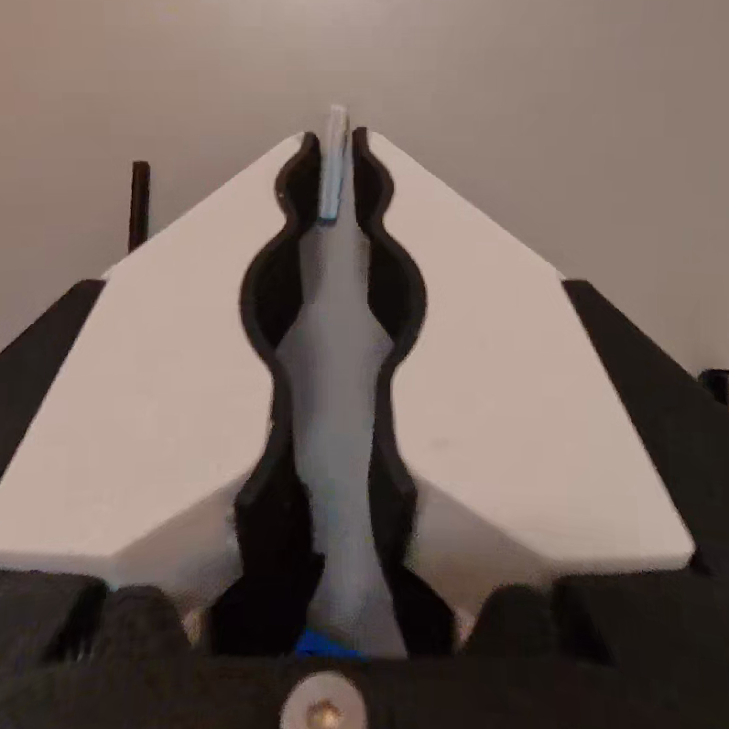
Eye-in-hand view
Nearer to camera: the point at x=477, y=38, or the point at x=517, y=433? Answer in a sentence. Weighing the point at x=477, y=38 against the point at x=517, y=433 for camera distance, the nearer is the point at x=517, y=433.
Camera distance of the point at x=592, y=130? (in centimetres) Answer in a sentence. The point at x=592, y=130 has a depth from the camera of 15.0 centimeters.
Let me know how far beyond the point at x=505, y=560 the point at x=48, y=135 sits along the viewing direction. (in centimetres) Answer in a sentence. Along the viewing axis, the point at x=48, y=135 lies beyond the point at x=505, y=560 by 7.6 centimeters.
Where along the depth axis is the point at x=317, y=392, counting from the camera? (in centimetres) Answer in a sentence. The distance from the camera to the point at x=317, y=392 is 15.9 centimeters.
